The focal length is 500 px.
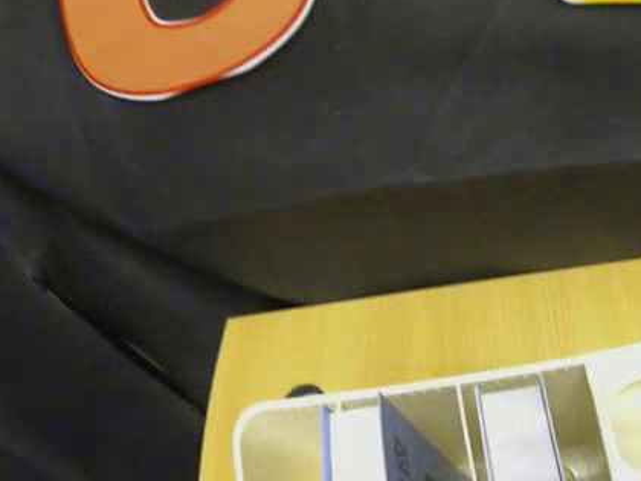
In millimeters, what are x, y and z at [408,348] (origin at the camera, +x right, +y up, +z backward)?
(89, -128, -496)

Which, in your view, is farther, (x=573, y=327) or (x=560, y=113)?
(x=573, y=327)

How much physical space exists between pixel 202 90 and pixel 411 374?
362 mm

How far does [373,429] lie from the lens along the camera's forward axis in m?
0.21

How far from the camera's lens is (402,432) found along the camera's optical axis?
227mm

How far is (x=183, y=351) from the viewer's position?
0.76 m

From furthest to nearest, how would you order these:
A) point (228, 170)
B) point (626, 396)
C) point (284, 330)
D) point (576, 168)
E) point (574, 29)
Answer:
point (284, 330) > point (228, 170) > point (576, 168) > point (574, 29) > point (626, 396)

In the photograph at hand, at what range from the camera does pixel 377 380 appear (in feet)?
1.58

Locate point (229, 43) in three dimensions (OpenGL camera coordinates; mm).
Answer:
(-90, 172, -362)

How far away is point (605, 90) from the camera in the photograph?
0.995ft

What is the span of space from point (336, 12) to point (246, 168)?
0.587 ft

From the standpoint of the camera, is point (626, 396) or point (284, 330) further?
point (284, 330)

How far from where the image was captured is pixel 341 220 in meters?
0.47

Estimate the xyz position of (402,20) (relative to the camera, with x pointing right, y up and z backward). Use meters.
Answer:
(0.040, 0.176, -0.316)

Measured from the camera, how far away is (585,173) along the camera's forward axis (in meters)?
0.36

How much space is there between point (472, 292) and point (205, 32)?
407 mm

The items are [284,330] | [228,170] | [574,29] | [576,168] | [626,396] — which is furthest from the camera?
[284,330]

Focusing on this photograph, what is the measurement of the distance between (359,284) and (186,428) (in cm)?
58.0

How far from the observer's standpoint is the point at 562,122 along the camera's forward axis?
33.6cm

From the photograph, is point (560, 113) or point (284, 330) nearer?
point (560, 113)

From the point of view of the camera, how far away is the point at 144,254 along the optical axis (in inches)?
22.95

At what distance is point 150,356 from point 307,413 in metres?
0.55

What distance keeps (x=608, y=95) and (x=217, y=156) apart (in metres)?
0.34
